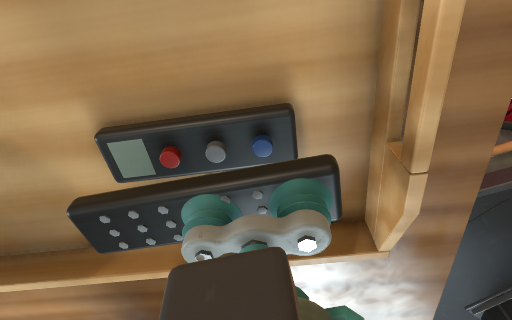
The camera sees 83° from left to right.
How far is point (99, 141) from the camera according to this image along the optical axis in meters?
0.20

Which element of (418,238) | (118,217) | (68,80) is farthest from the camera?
(418,238)

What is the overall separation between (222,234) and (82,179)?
164 millimetres

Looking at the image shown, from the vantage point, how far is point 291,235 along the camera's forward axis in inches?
4.99

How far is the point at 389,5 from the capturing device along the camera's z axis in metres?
0.16

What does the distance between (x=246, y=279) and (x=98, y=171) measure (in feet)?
0.68

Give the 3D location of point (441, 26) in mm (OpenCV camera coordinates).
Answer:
(74, -54, 116)

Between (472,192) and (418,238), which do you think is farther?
(418,238)

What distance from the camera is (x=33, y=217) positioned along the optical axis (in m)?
0.26

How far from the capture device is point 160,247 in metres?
0.27

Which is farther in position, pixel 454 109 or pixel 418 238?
pixel 418 238

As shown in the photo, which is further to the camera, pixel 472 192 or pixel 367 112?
pixel 472 192

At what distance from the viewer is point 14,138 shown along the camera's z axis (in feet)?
0.70

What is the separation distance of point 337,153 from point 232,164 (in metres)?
0.08

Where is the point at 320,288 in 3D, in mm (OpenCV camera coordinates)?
(73, 145, 326)

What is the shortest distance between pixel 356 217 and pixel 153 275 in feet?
0.60

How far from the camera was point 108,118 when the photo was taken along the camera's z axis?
0.675ft

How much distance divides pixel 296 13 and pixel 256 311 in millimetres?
161

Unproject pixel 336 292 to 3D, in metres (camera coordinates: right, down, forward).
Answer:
(0.092, 0.152, 0.330)

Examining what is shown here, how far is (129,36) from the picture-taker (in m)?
0.18

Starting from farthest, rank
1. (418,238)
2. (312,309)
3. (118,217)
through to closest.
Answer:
(418,238), (118,217), (312,309)

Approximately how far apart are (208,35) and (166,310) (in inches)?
6.12

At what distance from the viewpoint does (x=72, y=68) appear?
187 mm
